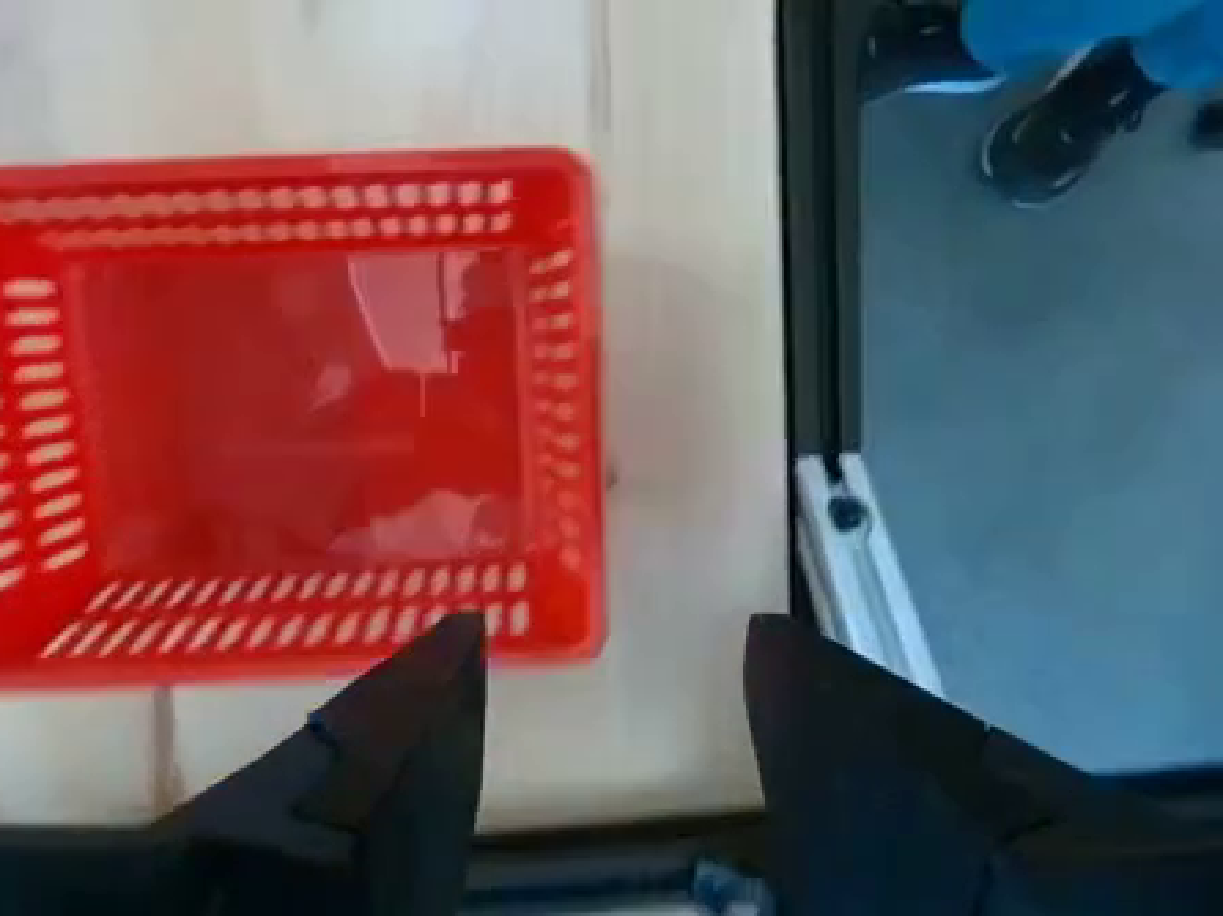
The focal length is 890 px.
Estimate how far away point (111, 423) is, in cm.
25.0
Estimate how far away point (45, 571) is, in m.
0.23
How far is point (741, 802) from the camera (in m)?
0.28
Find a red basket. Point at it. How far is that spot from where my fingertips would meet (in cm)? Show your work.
Where the fingertips would meet: pixel (634, 657), depth ≈ 11.0 cm
Red basket: pixel (245, 357), depth ≈ 24.9 cm
Forward = object depth - fingertip depth = 24.9 - 11.0 = 13.9 cm
Right of the fingertips ≈ -9.6 cm
Down from the fingertips ≈ -6.0 cm
Straight-line distance = sqrt(forward^2 + right^2 + down^2) = sqrt(13.9^2 + (-9.6)^2 + (-6.0)^2) = 17.9 cm
